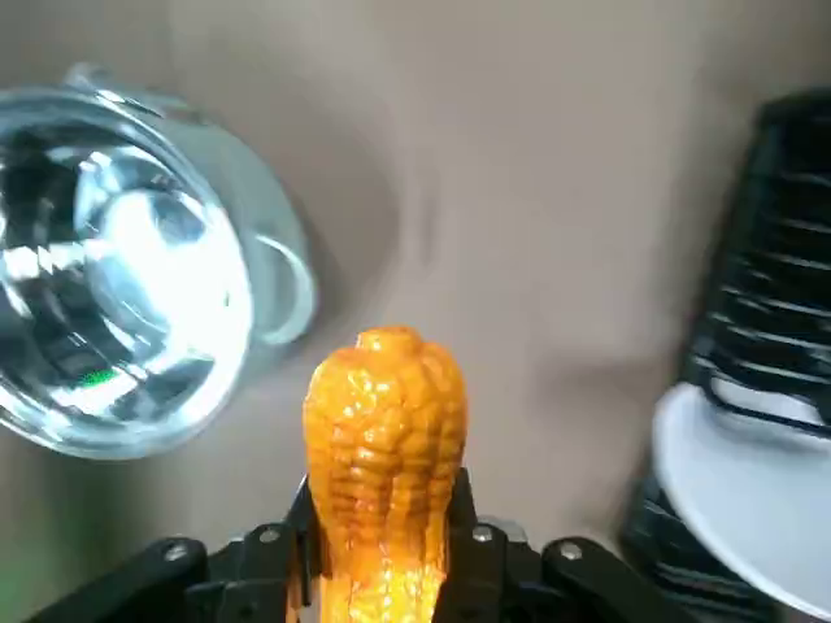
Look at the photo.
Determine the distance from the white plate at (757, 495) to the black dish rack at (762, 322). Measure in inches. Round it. 5 inches.
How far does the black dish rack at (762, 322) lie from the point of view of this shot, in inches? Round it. 15 inches.
